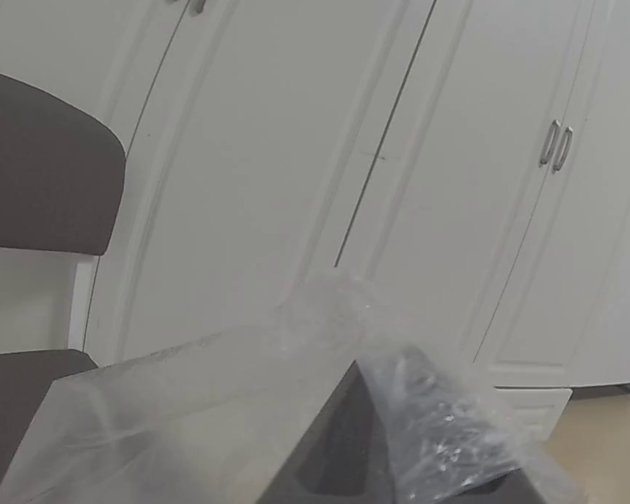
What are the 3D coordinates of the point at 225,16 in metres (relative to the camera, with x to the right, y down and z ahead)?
(-0.161, -0.369, 0.542)

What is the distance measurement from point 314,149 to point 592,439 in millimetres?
1870

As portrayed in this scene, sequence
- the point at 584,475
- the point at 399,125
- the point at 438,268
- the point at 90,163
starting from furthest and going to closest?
the point at 584,475
the point at 438,268
the point at 399,125
the point at 90,163

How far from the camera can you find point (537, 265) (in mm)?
801

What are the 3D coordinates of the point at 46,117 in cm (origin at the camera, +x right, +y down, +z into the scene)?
(-35.8, -15.0, 43.6)

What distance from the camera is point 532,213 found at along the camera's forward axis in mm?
754

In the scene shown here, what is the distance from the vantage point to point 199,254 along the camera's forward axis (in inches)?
26.18

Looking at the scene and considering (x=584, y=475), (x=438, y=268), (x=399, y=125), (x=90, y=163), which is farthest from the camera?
(x=584, y=475)

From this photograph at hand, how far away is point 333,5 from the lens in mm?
557

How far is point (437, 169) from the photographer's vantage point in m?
0.683

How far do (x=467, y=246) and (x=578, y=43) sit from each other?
0.546m

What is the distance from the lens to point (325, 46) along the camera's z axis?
58.0 centimetres

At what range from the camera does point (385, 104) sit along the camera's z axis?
2.059ft

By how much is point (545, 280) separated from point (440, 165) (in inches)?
16.54

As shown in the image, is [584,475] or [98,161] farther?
[584,475]

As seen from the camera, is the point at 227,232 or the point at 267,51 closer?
the point at 267,51

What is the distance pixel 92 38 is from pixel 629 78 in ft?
3.928

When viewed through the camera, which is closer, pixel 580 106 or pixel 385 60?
pixel 385 60

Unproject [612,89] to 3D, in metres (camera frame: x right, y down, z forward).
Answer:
(0.730, -0.372, 0.691)

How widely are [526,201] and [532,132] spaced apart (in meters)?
0.154

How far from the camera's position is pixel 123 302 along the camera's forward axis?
0.673 metres

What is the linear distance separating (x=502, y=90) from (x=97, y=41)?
0.753 m

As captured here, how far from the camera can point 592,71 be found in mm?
667
